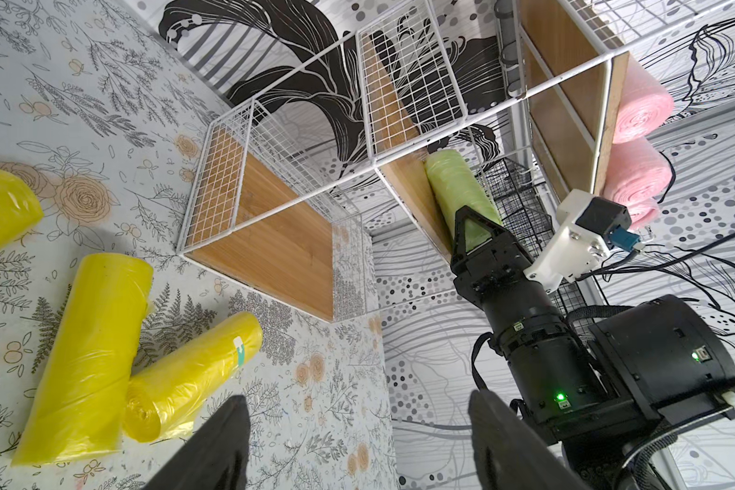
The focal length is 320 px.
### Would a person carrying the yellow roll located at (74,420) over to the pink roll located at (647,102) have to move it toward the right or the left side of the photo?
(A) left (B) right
B

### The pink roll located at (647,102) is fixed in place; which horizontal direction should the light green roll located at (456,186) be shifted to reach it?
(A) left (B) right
B

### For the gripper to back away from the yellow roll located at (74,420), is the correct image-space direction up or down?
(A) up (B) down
A

